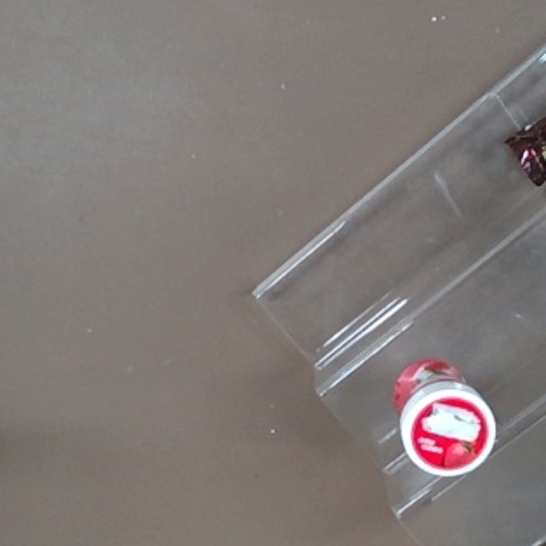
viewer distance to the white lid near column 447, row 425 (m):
0.389
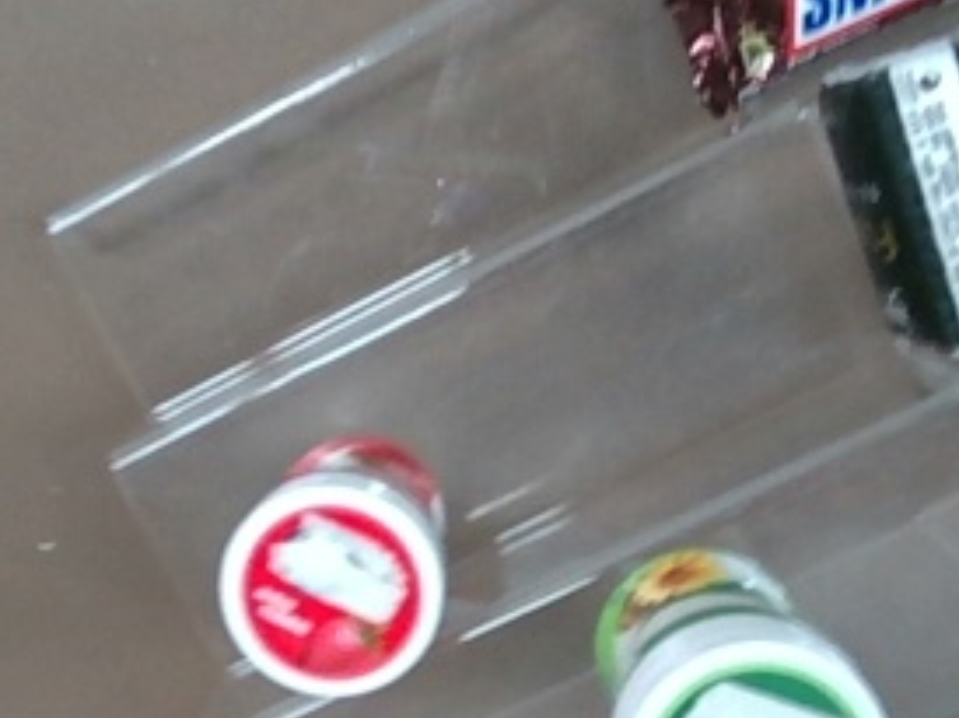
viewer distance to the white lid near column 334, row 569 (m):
0.330
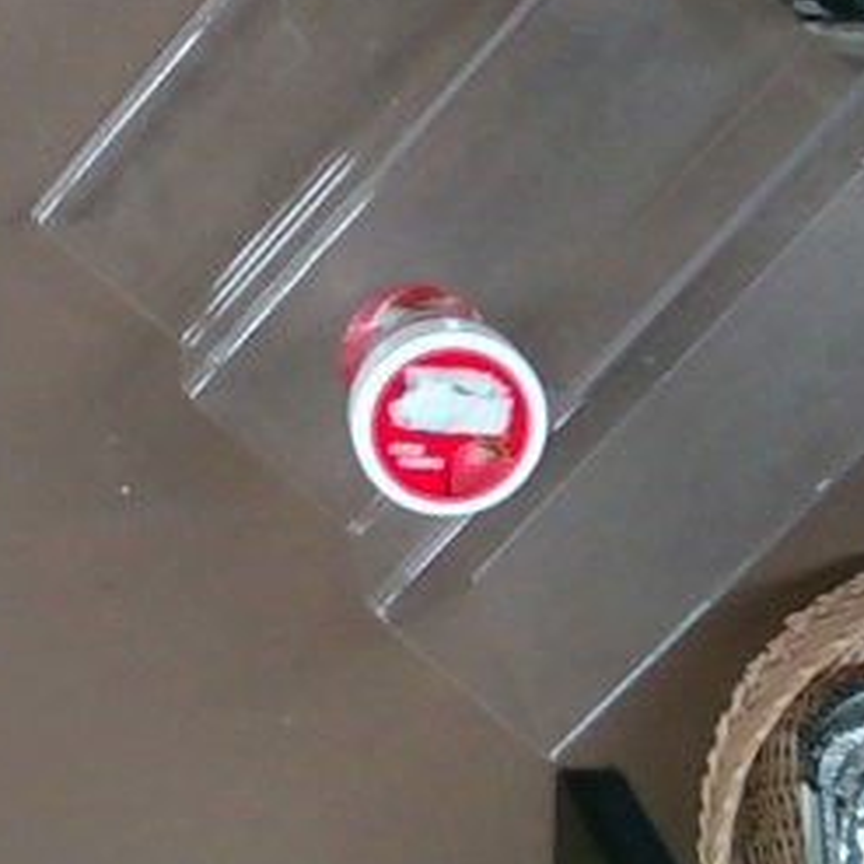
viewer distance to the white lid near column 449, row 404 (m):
0.374
